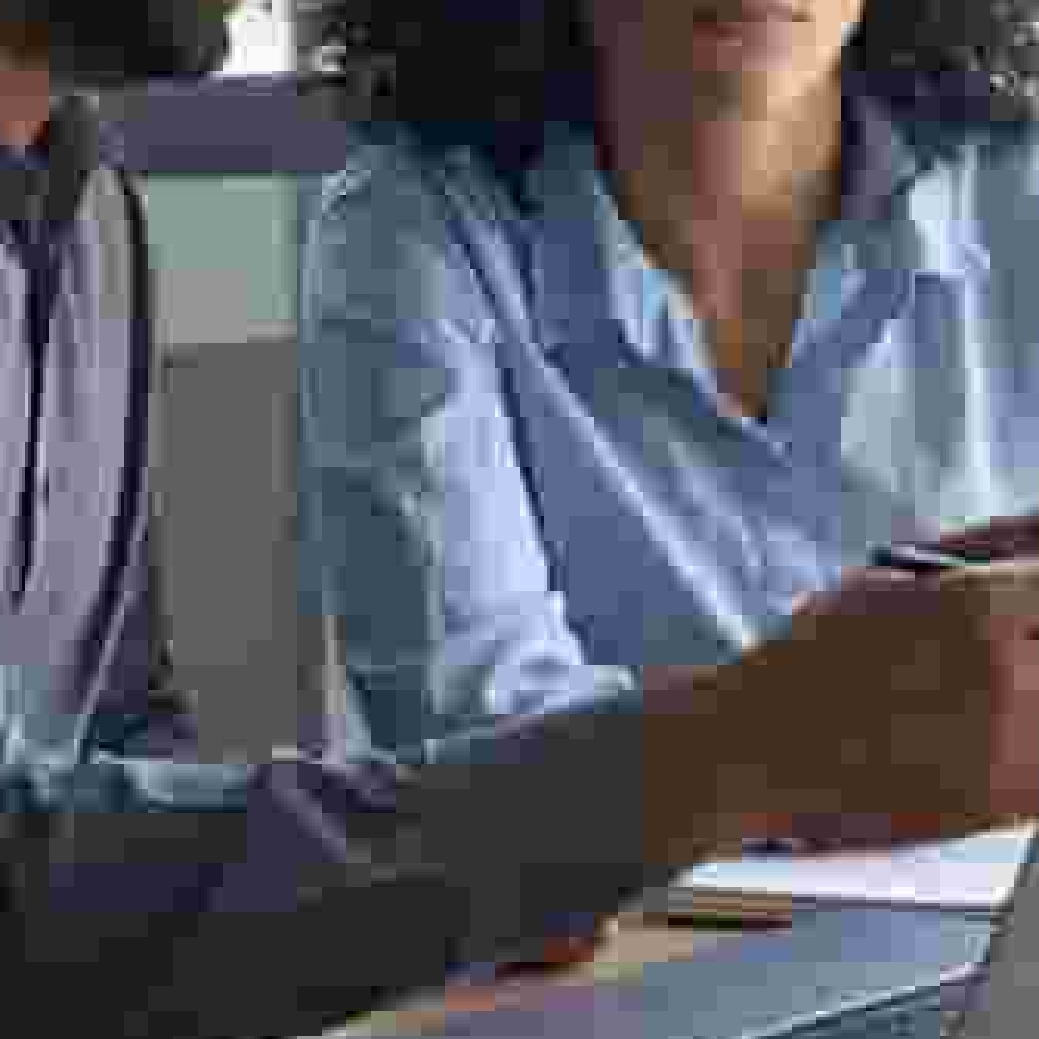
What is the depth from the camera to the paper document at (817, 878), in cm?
173.3
